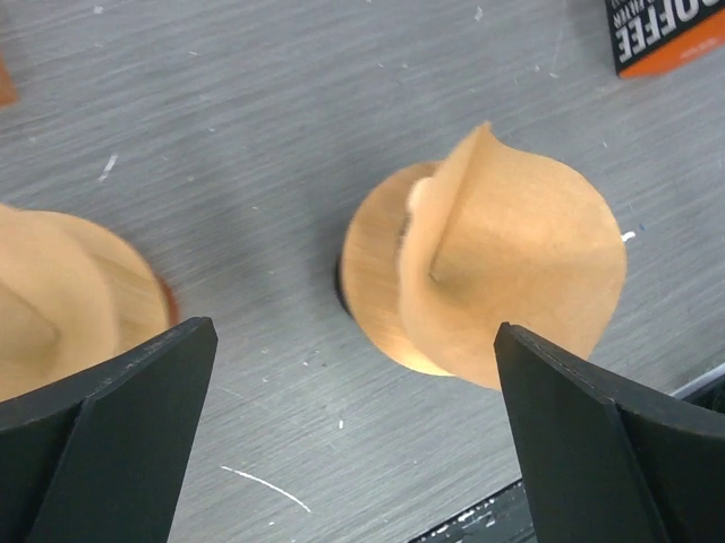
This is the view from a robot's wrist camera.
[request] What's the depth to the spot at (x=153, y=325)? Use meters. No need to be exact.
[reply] 0.24
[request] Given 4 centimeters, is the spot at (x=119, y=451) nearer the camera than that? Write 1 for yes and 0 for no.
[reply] 0
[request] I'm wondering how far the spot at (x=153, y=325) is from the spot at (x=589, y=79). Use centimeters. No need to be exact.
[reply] 44
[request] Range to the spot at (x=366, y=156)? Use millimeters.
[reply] 413
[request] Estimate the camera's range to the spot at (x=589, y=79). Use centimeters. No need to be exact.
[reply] 46
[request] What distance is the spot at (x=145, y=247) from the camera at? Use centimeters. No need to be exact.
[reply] 37
